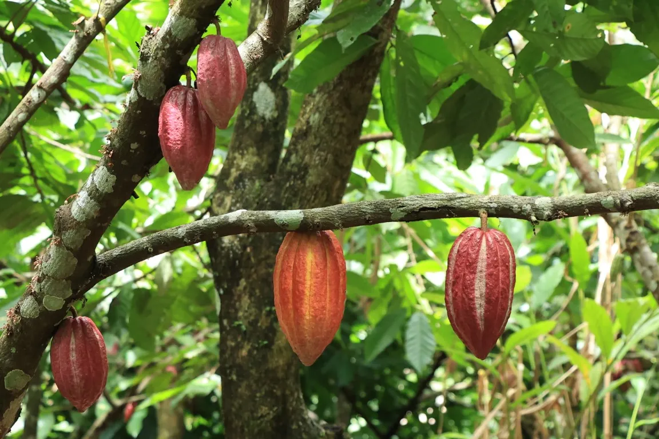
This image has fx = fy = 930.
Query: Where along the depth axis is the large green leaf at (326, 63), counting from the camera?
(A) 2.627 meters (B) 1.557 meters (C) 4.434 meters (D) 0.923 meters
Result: (B) 1.557 meters
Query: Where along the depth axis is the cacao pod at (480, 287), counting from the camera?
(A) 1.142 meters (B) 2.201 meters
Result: (A) 1.142 meters
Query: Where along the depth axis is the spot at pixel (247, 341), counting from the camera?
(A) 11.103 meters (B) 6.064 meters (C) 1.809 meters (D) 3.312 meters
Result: (C) 1.809 meters
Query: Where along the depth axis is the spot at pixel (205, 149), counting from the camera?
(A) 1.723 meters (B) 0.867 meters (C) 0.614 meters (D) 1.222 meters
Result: (D) 1.222 meters
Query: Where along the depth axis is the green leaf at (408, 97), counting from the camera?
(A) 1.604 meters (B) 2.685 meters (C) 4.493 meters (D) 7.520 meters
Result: (A) 1.604 meters
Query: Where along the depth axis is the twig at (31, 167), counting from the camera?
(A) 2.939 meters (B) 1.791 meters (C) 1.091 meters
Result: (B) 1.791 meters
